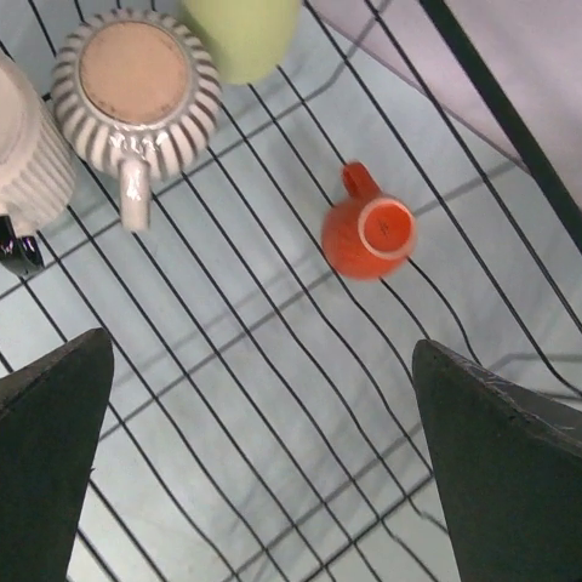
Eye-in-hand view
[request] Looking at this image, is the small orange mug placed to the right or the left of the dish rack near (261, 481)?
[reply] right
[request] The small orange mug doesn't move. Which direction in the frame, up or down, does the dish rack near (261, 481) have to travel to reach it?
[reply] up
